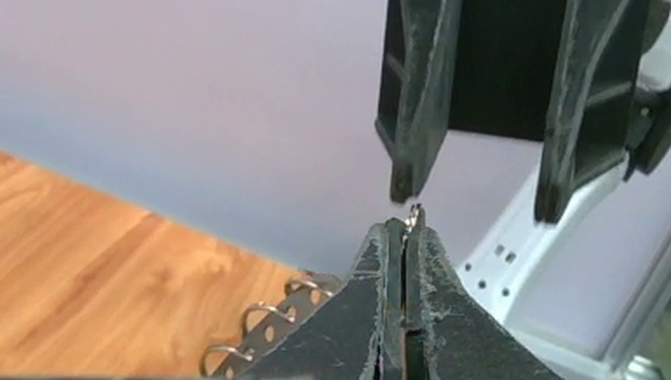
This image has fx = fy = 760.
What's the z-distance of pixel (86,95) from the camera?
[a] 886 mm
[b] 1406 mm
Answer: a
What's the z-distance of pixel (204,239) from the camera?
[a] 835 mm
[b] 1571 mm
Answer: a
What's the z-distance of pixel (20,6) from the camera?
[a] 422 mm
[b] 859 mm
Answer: b
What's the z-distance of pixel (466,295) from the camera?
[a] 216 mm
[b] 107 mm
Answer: b
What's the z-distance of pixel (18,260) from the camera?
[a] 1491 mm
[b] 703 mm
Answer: b
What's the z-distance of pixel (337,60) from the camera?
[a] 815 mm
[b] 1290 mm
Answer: a
